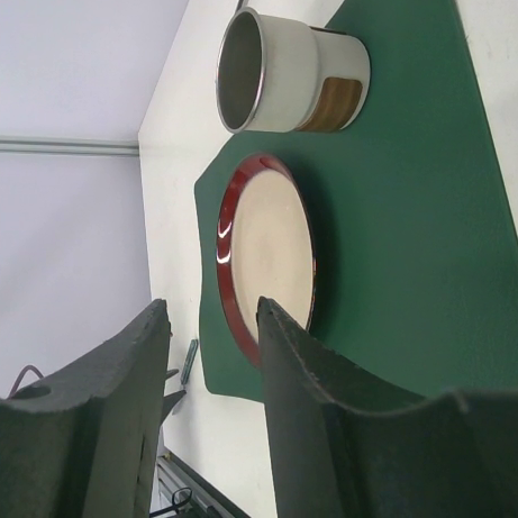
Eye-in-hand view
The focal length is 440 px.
Question: Suppose the cup stays put and the gripper edges right from the camera's view. Does the gap between them shrink?
Answer: Yes.

Question: If this photo were flipped left-to-right, on which side would the placemat at pixel (425, 301) appear, right or left?
Answer: Left.

